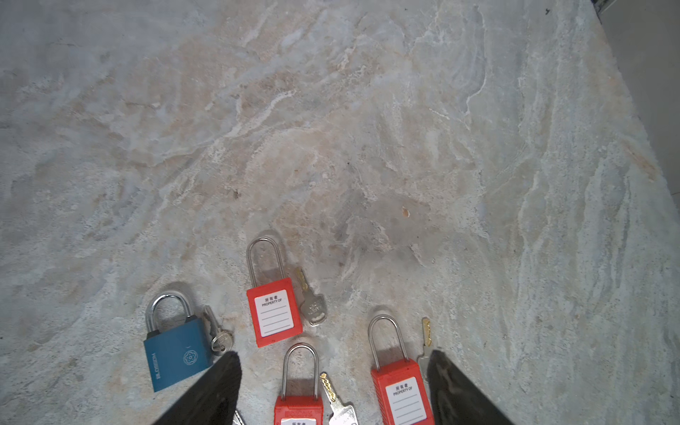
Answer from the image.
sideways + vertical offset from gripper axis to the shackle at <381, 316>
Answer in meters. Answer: Right: 0.051 m, then down: 0.078 m
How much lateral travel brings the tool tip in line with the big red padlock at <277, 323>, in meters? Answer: Left: 0.040 m
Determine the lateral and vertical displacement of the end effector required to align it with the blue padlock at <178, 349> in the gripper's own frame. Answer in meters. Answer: Left: 0.120 m, then down: 0.081 m
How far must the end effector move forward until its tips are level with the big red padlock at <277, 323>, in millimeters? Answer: Approx. 86 mm
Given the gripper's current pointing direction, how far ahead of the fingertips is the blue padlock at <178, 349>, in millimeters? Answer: Approx. 72 mm
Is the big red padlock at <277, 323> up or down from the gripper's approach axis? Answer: Down
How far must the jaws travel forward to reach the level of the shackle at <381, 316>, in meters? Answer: Approx. 0.100 m
